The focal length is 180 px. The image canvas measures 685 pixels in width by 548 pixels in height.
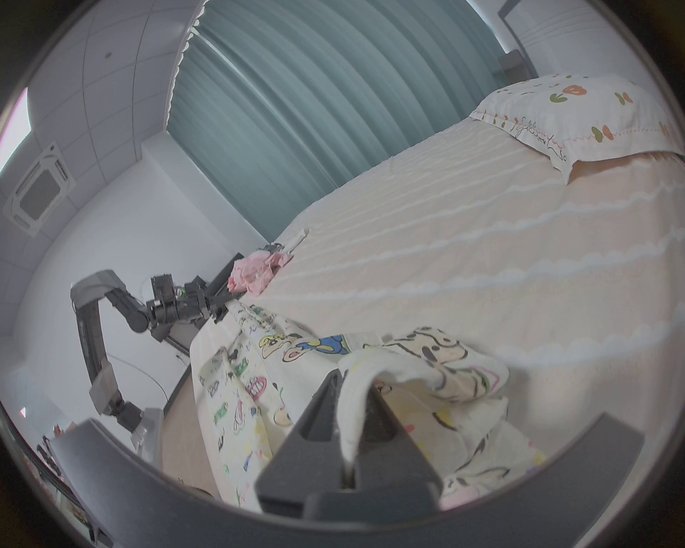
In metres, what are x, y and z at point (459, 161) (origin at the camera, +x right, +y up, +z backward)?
(0.286, 0.275, -0.361)

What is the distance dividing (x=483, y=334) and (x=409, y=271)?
0.125 metres

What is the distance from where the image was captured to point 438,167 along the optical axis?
41.7 cm

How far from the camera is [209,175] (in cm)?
206.6

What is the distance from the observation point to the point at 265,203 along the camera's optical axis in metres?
2.149

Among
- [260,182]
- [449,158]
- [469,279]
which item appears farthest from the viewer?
[260,182]

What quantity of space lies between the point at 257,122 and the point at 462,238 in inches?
79.90

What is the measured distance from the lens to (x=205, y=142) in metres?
1.660

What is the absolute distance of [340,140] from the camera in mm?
1277

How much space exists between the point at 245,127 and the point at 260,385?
217.0 cm

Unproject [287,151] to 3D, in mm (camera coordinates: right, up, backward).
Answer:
(-518, 1157, -1511)

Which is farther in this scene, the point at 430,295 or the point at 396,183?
the point at 396,183

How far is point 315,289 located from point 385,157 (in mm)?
1338

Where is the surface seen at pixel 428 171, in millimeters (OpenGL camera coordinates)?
(238, 285, -441)

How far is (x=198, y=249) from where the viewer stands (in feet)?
6.989

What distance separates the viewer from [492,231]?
17.9 centimetres

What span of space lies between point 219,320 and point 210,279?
1.967m

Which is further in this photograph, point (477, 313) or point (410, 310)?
point (410, 310)

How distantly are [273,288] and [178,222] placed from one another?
98.69 inches

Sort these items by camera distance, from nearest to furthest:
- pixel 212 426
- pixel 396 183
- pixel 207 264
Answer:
pixel 212 426
pixel 396 183
pixel 207 264

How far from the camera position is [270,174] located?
1778 millimetres

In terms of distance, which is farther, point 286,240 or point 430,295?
point 286,240

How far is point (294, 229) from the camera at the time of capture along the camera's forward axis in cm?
117.0
